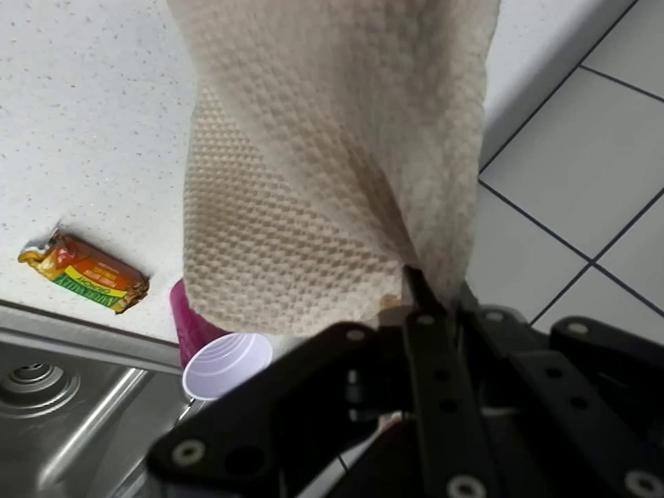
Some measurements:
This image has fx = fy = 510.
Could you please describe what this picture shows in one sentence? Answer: A black gripper holds a beige textured cloth above a speckled white counter, with a snack bar in a wrapper, a pink cup and a metal sink nearby.
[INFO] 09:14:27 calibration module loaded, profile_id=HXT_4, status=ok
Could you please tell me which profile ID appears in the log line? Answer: The profile ID is HXT_4.
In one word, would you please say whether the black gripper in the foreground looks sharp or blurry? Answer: Blurry
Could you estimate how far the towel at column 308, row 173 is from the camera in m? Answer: It's about 0.160 meters away.
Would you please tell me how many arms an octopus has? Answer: Eight arms
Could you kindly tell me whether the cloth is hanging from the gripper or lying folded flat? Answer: The cloth is hanging loosely from the gripper.
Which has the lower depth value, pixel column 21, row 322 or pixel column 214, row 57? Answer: The closer one is pixel column 214, row 57.
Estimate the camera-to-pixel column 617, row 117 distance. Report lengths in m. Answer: It's roughly 0.613 meters from the lens.
